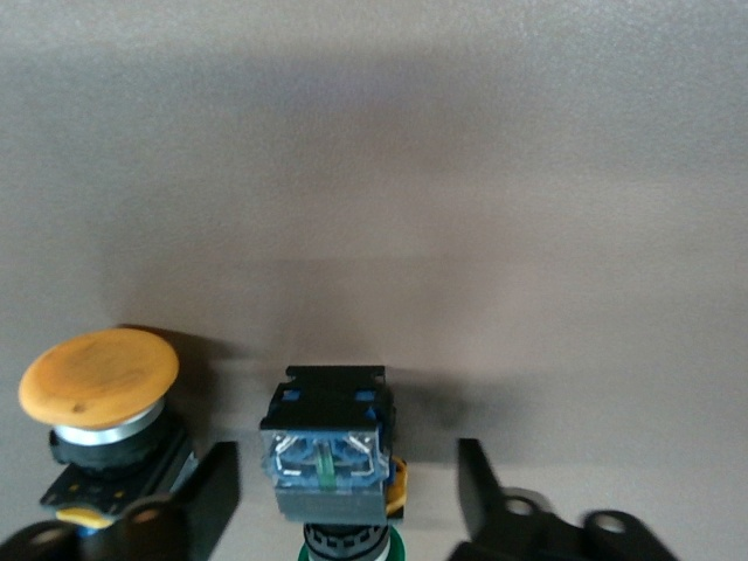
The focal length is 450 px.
### Would the test x > width / 2 evaluate to true for the orange-yellow button at x=101, y=376?
no

### In a mirrored copy of this image, which would be further right, the orange-yellow button at x=101, y=376 or the green button at x=326, y=450?
the orange-yellow button

